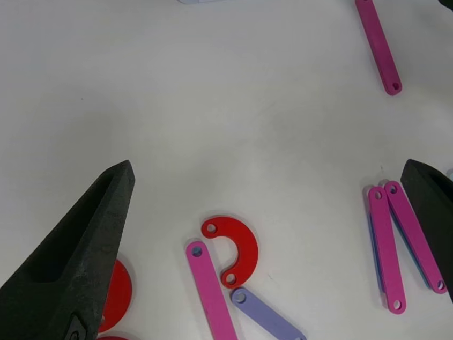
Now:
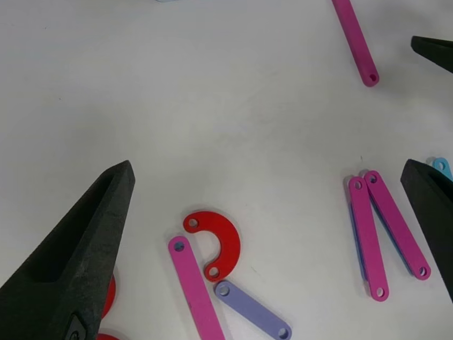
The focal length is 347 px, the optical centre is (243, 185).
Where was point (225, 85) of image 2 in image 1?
[247, 89]
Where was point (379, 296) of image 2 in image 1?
[396, 309]
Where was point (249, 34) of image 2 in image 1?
[272, 38]
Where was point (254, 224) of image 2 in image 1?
[272, 232]
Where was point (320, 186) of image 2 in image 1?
[339, 195]
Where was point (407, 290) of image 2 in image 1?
[424, 303]
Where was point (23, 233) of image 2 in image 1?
[42, 232]
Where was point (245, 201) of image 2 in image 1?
[264, 208]
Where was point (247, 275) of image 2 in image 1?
[264, 283]
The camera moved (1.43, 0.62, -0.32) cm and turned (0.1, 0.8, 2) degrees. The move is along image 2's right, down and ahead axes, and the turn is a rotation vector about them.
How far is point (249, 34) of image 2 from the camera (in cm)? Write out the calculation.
Match in image 1: (272, 38)
Lens distortion: small
With the camera's turn undone = (272, 38) rotated by (-0.1, -0.8, -2) degrees = (262, 38)
Disparity in x = 262 - 249 = 13 px
Pixels from centre = 262 - 243 = 19 px
Depth = (focal length × move right - pixels from centre × move ahead) / disparity = (347 × 1.43 - 19 × (-0.32)) / 13 = (496.21 - (-6.08)) / 13 = 502.29 / 13 = 38.6 cm
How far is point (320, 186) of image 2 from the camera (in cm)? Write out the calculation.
Match in image 1: (339, 195)
Lens distortion: small
With the camera's turn undone = (339, 195) rotated by (-0.1, -0.8, -2) degrees = (334, 192)
Disparity in x = 334 - 320 = 14 px
Pixels from centre = 334 - 243 = 91 px
Depth = (focal length × move right - pixels from centre × move ahead) / disparity = (347 × 1.43 - 91 × (-0.32)) / 14 = (496.21 - (-29.12)) / 14 = 525.33 / 14 = 37.5 cm
